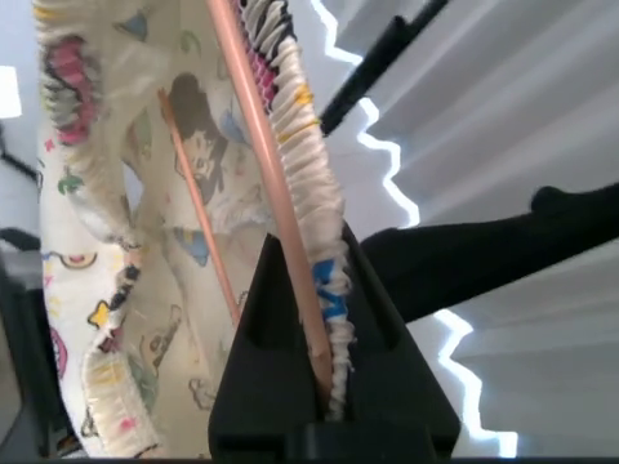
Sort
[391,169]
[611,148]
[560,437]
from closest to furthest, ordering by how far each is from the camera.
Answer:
[611,148], [560,437], [391,169]

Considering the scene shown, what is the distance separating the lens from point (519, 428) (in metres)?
1.265

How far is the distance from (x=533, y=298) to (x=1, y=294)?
1.180 m

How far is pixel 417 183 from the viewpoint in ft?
4.601

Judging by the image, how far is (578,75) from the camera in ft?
3.088

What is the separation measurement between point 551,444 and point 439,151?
2.865 ft

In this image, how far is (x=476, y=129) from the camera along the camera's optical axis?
1.181 m

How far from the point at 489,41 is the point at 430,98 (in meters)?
0.233

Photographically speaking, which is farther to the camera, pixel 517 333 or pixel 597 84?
pixel 517 333

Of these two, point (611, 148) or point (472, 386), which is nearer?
point (611, 148)

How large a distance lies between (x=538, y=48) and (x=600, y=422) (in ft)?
2.956

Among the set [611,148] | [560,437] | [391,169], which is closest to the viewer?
[611,148]

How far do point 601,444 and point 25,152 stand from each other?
5.311 feet

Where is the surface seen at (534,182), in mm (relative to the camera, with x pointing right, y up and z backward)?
(538, 119, -1047)

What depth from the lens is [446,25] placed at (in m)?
1.194

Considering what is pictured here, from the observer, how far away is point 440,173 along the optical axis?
132.5 cm

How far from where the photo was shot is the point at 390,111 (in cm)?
141.2

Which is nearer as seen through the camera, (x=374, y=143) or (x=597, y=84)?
(x=597, y=84)

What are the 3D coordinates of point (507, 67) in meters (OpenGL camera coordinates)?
(0.491, 0.410, -1.079)

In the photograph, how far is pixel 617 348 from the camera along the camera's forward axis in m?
0.990

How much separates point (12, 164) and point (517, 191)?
4.222 ft

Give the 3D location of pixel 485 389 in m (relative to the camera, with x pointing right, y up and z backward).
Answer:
(0.531, -0.479, -1.308)

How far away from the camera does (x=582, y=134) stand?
0.943 metres
